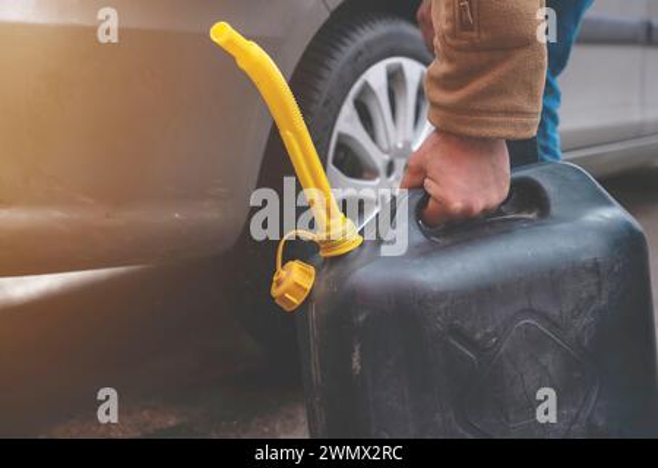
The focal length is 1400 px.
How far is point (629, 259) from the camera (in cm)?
153.1
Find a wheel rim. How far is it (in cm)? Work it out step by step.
Location: (377, 135)
Edge pixels: (350, 215), (405, 57)
Span in the image = sqrt((405 - 350)^2 + (215 - 57)^2) = 167 px
Actual span: about 28.6 cm
Depth = focal length * actual span / span in the image = 1400 * 28.6 / 167 = 239.8 cm
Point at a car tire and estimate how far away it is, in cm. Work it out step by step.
Location: (320, 117)
Edge pixels: (250, 334), (364, 15)
Span in the image = sqrt((364 - 250)^2 + (334 - 15)^2) = 339 px
Actual span: about 53.8 cm
Depth = focal length * actual span / span in the image = 1400 * 53.8 / 339 = 222.2 cm
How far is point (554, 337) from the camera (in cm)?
150.5
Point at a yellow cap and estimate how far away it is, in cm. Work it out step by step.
Location: (293, 284)
Edge pixels: (281, 306), (304, 263)
Span in the image = sqrt((304 - 281)^2 + (306 - 263)^2) = 49 px
Actual span: about 5.2 cm
Depth = focal length * actual span / span in the image = 1400 * 5.2 / 49 = 148.6 cm
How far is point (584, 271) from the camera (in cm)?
150.8
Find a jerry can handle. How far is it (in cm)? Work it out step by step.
Location: (508, 212)
Edge pixels: (417, 221), (547, 199)
Span in the image = sqrt((547 - 417)^2 + (221 - 199)^2) = 132 px
Actual span: about 14.8 cm
Depth = focal length * actual span / span in the image = 1400 * 14.8 / 132 = 157.0 cm
